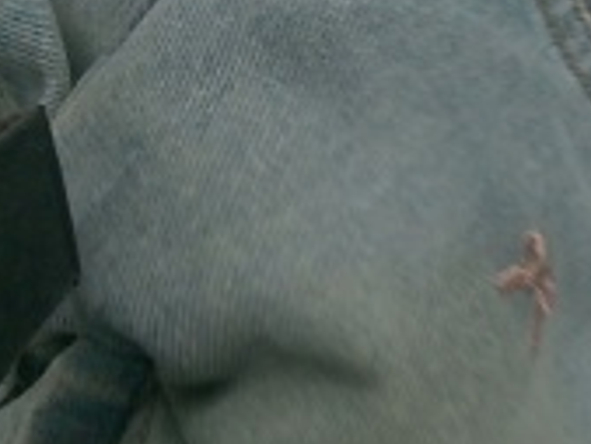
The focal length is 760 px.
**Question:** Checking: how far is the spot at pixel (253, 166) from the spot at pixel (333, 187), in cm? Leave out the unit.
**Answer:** 1.0

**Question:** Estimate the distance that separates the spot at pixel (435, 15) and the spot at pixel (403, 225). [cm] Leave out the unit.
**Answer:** 3.2

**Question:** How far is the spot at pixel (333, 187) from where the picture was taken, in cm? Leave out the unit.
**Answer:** 9.6

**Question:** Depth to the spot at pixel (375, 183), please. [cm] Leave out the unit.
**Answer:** 9.8

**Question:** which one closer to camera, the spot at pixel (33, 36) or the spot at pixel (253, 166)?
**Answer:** spot at pixel (253, 166)

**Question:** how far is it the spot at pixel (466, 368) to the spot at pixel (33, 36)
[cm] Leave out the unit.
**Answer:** 9.0

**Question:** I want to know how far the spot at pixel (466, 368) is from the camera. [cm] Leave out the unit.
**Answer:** 9.7

